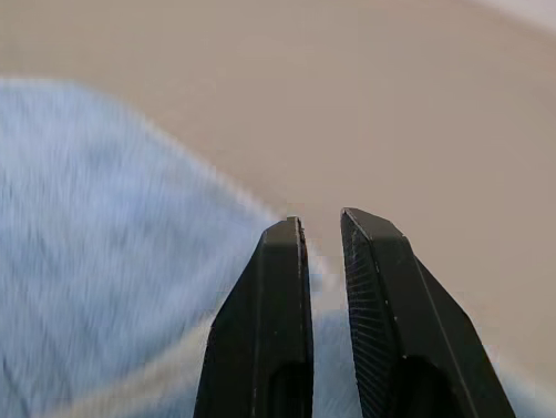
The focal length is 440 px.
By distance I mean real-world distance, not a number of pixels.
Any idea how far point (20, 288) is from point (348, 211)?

~11.5 cm

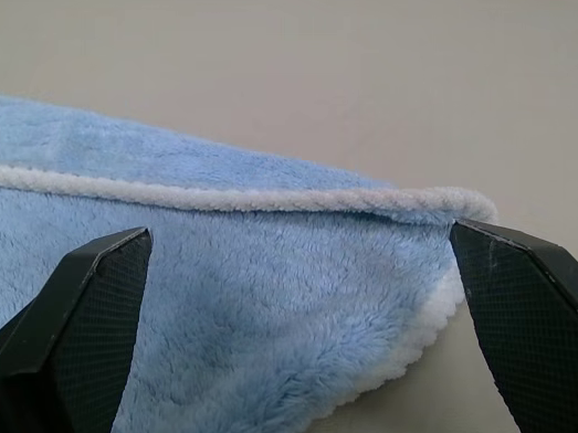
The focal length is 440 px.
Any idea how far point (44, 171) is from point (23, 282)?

~5.2 cm

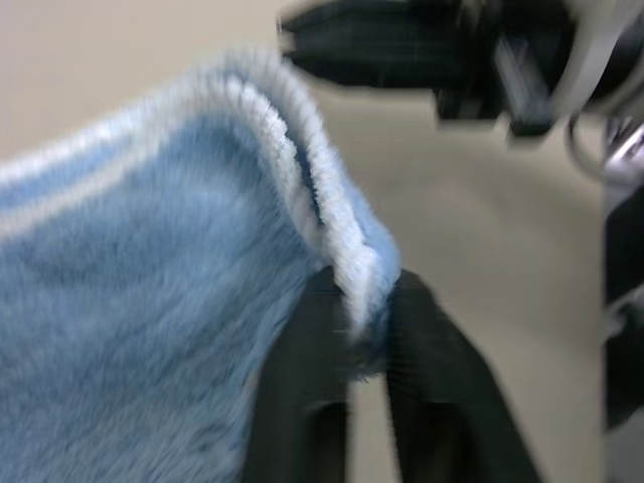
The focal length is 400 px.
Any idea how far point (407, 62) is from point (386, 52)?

~0.8 cm

